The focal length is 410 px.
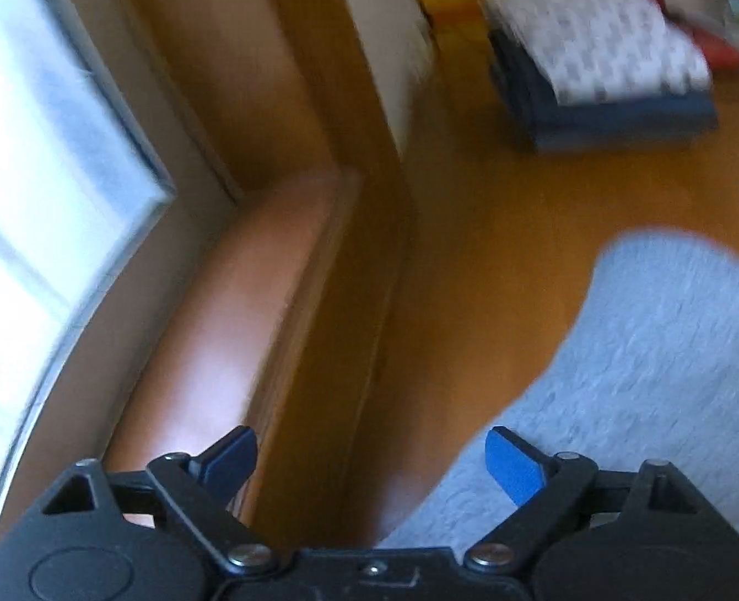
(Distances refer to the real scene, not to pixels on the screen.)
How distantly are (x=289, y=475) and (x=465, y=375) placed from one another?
131 millimetres

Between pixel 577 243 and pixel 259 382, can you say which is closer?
pixel 259 382

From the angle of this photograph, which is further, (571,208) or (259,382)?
(571,208)

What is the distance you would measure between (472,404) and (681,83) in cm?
39.6

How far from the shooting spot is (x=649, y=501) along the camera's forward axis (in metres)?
0.071

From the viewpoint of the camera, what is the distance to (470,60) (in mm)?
656

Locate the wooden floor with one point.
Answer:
[500,246]

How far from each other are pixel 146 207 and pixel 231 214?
0.064 m

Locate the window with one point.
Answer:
(4, 207)

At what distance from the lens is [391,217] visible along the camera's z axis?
33.3cm

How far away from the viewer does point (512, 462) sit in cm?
11.1

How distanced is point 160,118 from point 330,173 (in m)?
0.122

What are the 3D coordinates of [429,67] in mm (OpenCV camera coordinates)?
(104, -425, 656)

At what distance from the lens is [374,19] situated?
1.384 ft

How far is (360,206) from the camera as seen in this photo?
0.281 metres

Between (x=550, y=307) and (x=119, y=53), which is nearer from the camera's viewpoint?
(x=119, y=53)

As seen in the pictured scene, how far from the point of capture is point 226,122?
24.0cm

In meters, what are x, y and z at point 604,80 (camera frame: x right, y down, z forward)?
(0.223, -0.219, 0.308)

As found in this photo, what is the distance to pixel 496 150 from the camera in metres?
0.424
